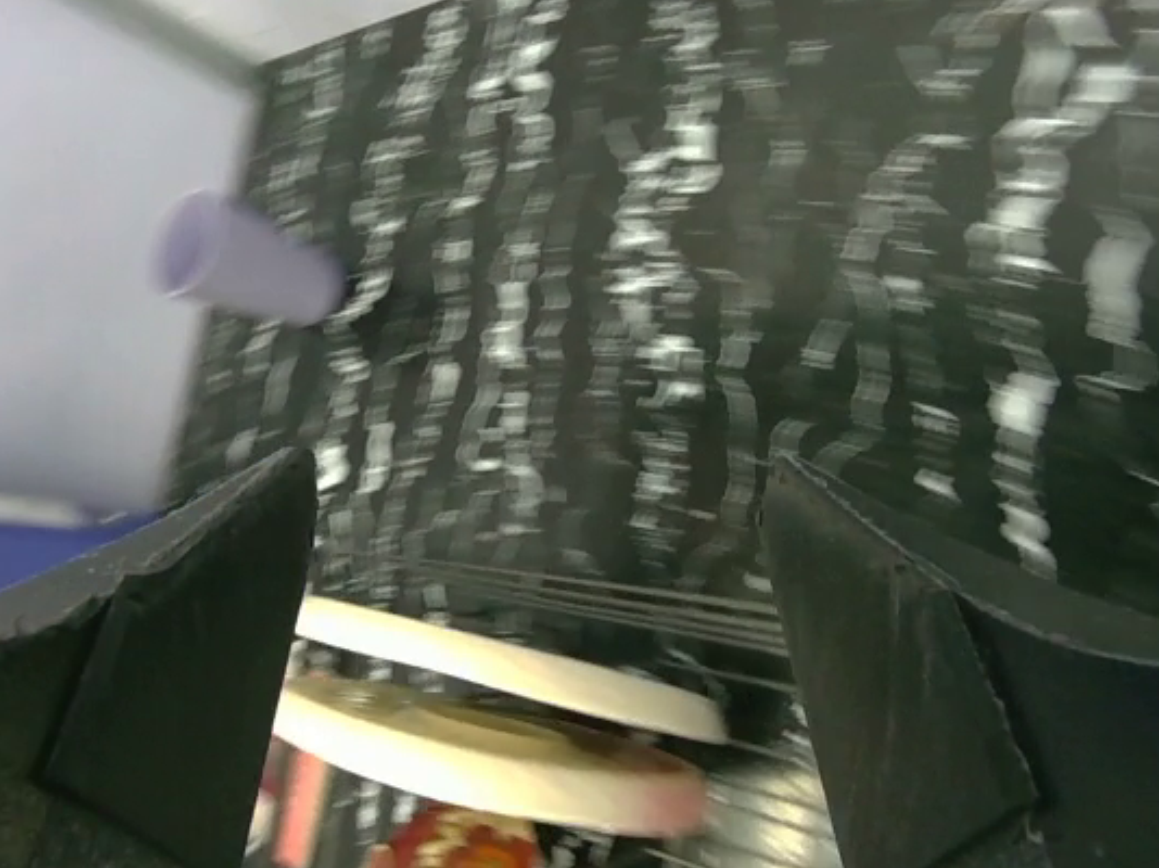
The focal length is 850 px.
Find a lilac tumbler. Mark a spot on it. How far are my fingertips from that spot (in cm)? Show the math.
Where the fingertips would meet: at (530, 474), depth: about 14.9 cm
Lilac tumbler: at (224, 257), depth: about 62.2 cm
Ahead = object depth - fingertip depth = 62.2 - 14.9 = 47.3 cm
Right of the fingertips: about -23.0 cm
Down from the fingertips: about -9.7 cm
Straight-line distance = sqrt(ahead^2 + right^2 + down^2) = sqrt(47.3^2 + (-23.0)^2 + (-9.7)^2) = 53.5 cm
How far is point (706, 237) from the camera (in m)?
0.518
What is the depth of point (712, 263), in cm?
51.2
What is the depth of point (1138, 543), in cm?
35.5
